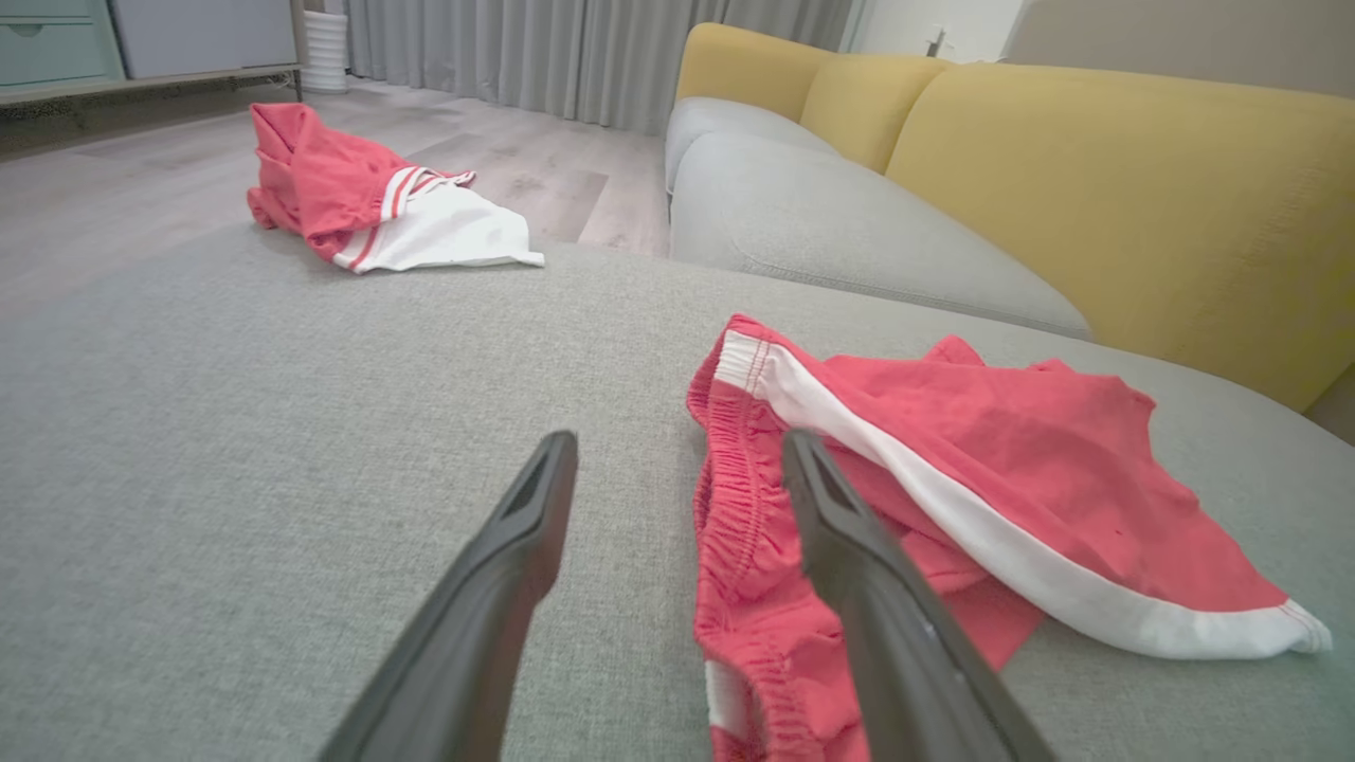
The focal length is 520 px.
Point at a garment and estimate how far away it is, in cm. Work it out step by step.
Pixel: (387, 215)
Opposite edges: (260, 161), (512, 261)
Span in the image = √((512 - 260)² + (261 - 161)²) = 271 px
Physical span ≈ 17.1 cm
Depth = focal length × physical span / span in the image = 520 × 17.1 / 271 = 32.8 cm
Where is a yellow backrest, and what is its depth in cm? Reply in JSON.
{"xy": [1159, 186], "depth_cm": 69.7}
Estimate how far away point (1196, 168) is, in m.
0.648
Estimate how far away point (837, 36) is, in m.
3.171
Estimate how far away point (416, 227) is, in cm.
34.5
